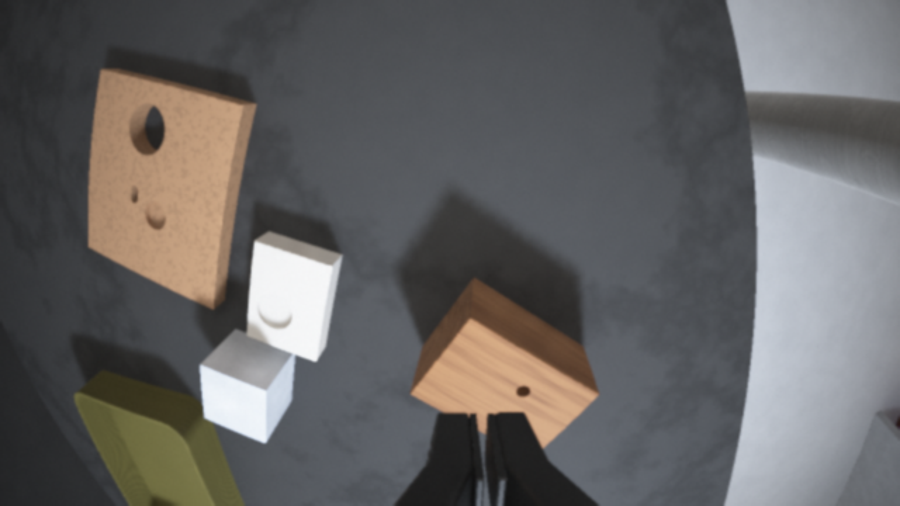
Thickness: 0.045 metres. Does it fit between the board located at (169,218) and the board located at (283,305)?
No.

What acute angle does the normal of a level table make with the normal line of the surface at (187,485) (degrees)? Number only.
0

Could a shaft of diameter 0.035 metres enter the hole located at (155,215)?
No.

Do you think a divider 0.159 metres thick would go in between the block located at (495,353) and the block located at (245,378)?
No.

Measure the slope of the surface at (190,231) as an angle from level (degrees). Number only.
0

